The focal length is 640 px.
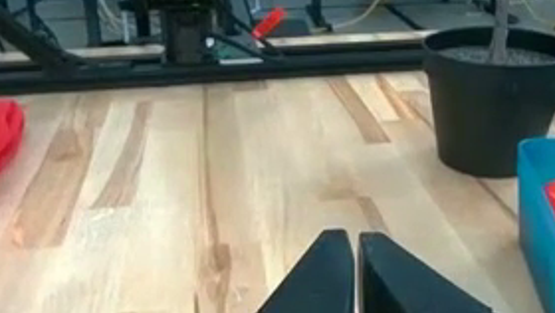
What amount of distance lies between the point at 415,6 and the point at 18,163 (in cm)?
411.4

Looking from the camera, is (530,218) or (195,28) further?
(195,28)

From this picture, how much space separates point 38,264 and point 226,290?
0.412ft

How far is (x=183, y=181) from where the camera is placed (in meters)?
0.516

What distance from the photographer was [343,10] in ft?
14.118

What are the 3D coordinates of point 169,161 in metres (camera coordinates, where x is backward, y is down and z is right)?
(-0.553, 0.004, -0.091)

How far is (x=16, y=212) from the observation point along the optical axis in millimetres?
476

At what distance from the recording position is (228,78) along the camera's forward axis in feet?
2.428

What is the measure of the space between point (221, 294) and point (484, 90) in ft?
0.778

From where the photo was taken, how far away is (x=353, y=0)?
4545 millimetres

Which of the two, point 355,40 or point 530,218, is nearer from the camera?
point 530,218

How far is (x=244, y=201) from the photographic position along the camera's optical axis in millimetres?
485

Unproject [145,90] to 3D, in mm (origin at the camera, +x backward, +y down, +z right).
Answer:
(-725, -74, -145)

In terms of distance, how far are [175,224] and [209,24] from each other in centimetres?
34.5

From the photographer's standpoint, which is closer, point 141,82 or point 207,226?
point 207,226

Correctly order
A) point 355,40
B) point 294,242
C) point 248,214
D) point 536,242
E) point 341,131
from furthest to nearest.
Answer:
point 355,40
point 341,131
point 248,214
point 294,242
point 536,242

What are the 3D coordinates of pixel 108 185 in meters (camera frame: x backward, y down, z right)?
(-0.513, 0.022, -0.132)

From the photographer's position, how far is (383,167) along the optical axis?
0.527 meters

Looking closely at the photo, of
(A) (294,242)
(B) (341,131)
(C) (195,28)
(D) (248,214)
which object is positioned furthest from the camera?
(C) (195,28)

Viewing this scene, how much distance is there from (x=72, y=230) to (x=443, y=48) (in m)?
0.327

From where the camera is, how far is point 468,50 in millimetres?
537

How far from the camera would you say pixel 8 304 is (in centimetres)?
37.7

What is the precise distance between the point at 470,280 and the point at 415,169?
152mm
